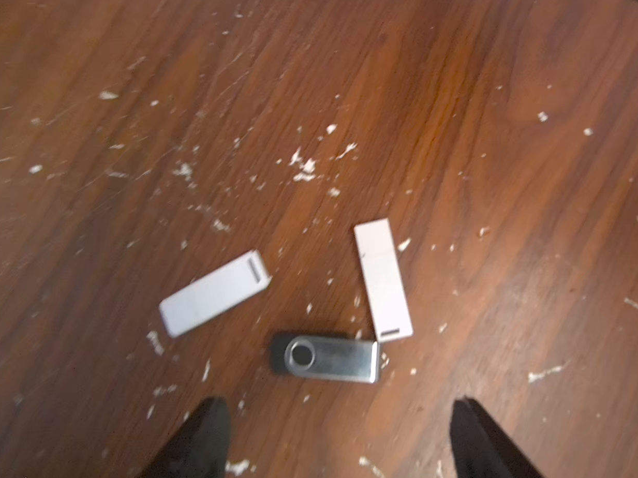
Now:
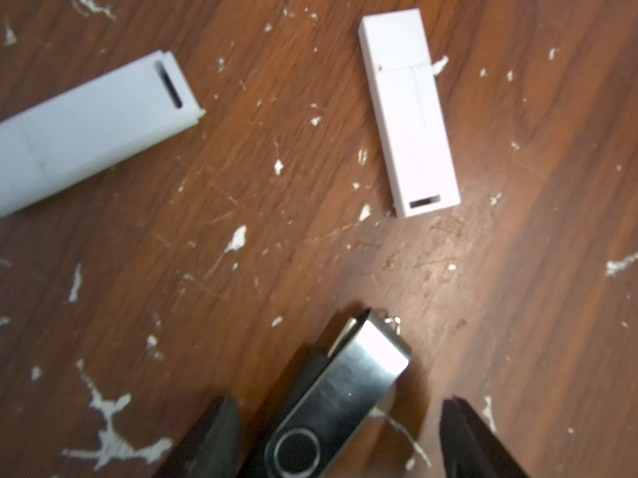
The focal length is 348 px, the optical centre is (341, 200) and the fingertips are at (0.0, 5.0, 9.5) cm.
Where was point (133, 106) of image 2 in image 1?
[236, 282]
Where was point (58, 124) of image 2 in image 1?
[203, 292]
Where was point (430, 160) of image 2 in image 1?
[393, 307]
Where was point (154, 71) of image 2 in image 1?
[247, 264]
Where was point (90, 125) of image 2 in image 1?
[216, 292]
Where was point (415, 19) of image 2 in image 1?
[385, 225]
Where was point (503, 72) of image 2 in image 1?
[447, 245]
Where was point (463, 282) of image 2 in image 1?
[421, 382]
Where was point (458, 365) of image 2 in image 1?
[418, 436]
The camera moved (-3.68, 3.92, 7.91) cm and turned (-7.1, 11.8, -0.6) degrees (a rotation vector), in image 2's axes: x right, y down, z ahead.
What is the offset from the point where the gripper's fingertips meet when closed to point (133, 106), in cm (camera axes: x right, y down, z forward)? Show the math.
Same point in image 1: (236, 282)
Lens distortion: small, but non-square pixels can throw off triangulation
Estimated depth ≈ 8.9 cm
Right of the camera ≈ -5.3 cm
Down from the camera ≈ -2.2 cm
From the fingertips = (right, down, depth) - fingertips = (-5.3, -2.2, 8.9) - (0.0, 5.0, 9.5) = (-5.3, -7.2, -0.6) cm
Is that point where the fingertips would close? no
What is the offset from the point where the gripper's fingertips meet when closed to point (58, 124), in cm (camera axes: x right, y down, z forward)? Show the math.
Same point in image 1: (203, 292)
Lens distortion: small, but non-square pixels can throw off triangulation
Estimated depth ≈ 8.6 cm
Right of the camera = (x - centre x) * depth / focal length = (58 - 341) * 8.6 / 348 = -7.0 cm
Down from the camera = (y - centre y) * depth / focal length = (124 - 200) * 8.6 / 348 = -1.9 cm
From the fingertips = (right, down, depth) - fingertips = (-7.0, -1.9, 8.6) - (0.0, 5.0, 9.5) = (-7.0, -6.9, -0.9) cm
Is that point where the fingertips would close? no
